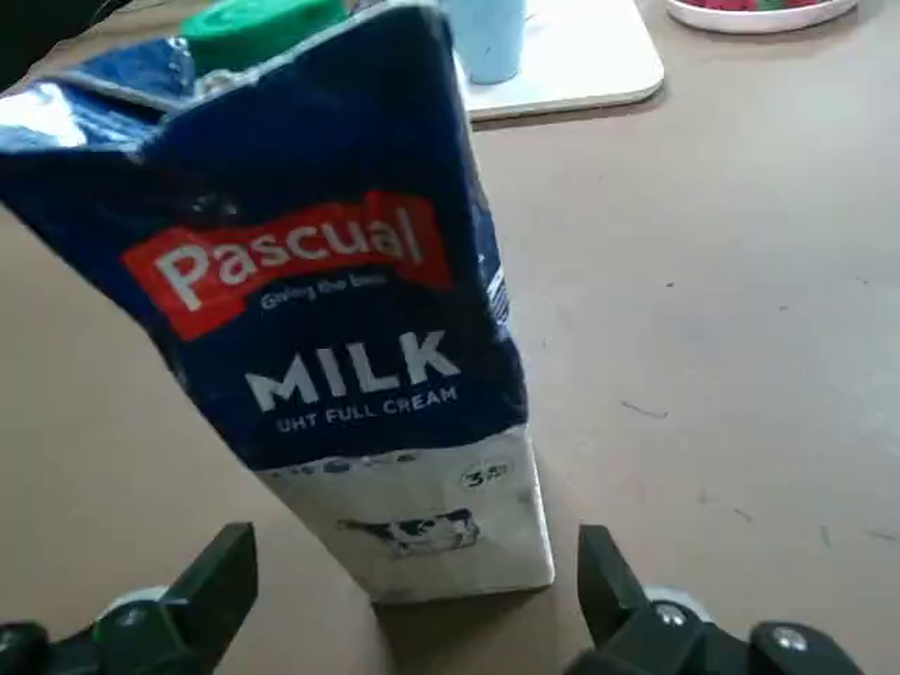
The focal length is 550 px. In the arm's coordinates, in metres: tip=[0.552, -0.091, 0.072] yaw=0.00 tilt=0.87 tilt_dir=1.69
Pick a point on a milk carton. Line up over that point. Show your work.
Milk carton: at (350, 322)
Spot straight below the gripper: (422, 530)
Error right in the image ≈ 0.002 m
Error up in the image ≈ 0.006 m
Image right, in the arm's axes = (cos(yaw), sin(yaw)) = (cos(0.00), sin(0.00)) = (1.000, 0.000)
Image up, in the arm's axes = (-sin(yaw), cos(yaw)) = (0.000, 1.000)
Move = error right × image right + error up × image up = 0.002 × (1.000, 0.000) + 0.006 × (0.000, 1.000) = (0.002, 0.006) m
Target = tip + move = (0.552, -0.091) + (0.002, 0.006) = (0.554, -0.085) m
Distance to move = √(0.002² + 0.006²) = 0.006 m
Lined up to begin with (within 0.02 m)? 0.006 < 0.02, so yes
